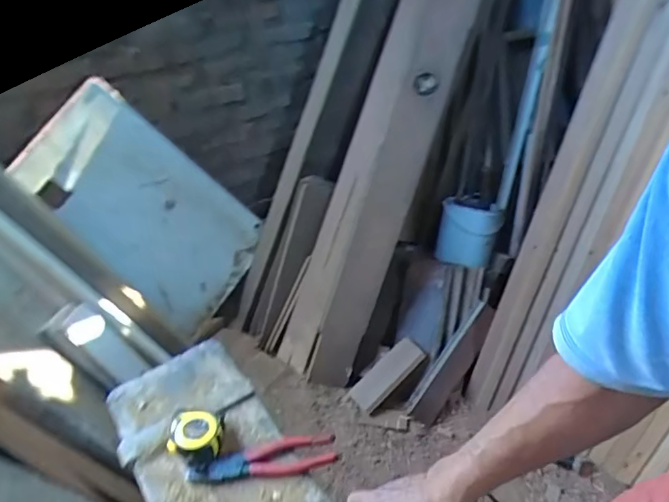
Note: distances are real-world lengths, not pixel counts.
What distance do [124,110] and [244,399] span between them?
28.70 inches

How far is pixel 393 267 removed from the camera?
145.5 cm

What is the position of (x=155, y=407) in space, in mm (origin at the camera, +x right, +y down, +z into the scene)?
(-260, 228, 764)

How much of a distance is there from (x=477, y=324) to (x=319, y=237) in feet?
1.768

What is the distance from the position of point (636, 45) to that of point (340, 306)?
40.09 inches

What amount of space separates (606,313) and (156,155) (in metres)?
1.112

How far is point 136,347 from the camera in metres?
1.185

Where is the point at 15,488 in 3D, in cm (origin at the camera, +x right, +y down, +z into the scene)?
(-49.5, 36.9, 82.3)

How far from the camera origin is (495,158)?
1.603 metres

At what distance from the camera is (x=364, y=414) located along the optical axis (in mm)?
1357

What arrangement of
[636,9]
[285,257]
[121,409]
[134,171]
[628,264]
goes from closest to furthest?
[628,264], [121,409], [636,9], [134,171], [285,257]

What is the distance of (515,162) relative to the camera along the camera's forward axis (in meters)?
1.581

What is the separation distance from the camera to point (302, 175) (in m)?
1.410

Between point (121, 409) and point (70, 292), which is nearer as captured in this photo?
point (121, 409)

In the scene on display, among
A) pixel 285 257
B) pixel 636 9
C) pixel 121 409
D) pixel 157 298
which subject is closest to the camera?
pixel 121 409

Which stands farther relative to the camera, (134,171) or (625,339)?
(134,171)

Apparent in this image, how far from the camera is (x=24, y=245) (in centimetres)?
106.0

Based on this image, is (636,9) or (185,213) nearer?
(636,9)

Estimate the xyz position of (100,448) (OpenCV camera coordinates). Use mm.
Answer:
(-446, 378, 1009)

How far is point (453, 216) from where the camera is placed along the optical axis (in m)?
1.507

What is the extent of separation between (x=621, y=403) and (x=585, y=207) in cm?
86.1

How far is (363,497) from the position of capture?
1.826ft

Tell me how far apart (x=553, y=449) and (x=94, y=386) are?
0.926m
